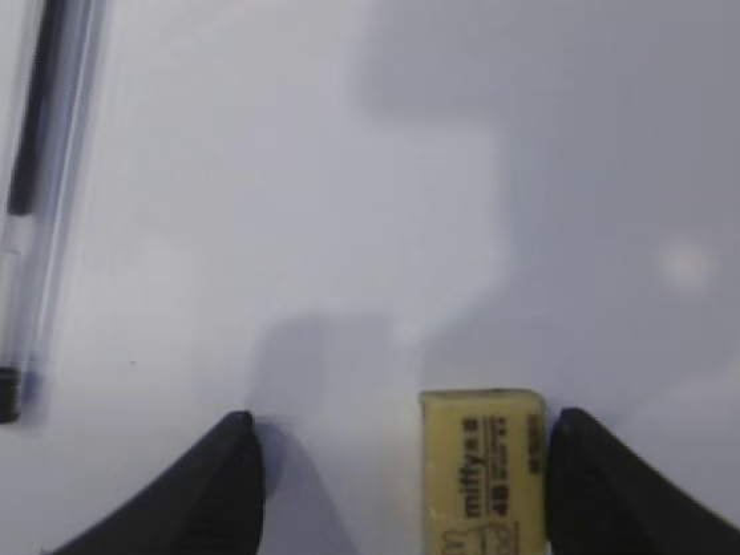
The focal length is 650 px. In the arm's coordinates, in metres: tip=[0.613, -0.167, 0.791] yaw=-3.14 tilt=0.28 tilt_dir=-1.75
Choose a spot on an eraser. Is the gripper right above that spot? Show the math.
Eraser: at (484, 482)
Where the gripper would land: (399, 421)
Error right in the image ≈ 0.014 m
Error up in the image ≈ -0.006 m
Image right, in the arm's axes = (cos(yaw), sin(yaw)) = (cos(-3.14), sin(-3.14)) = (-1.000, -0.002)
Image up, in the arm's axes = (-sin(yaw), cos(yaw)) = (0.002, -1.000)
Move = error right · image right + error up · image up = 0.014 · (-1.000, -0.002) + (-0.006) · (0.002, -1.000) = (-0.014, 0.006) m
New position = tip + move = (0.613, -0.167) + (-0.014, 0.006) = (0.599, -0.161) m
Length of the move = √((-0.014)² + 0.006²) = 0.015 m
Lined up (within 0.02 m)? 0.015 < 0.02, so yes
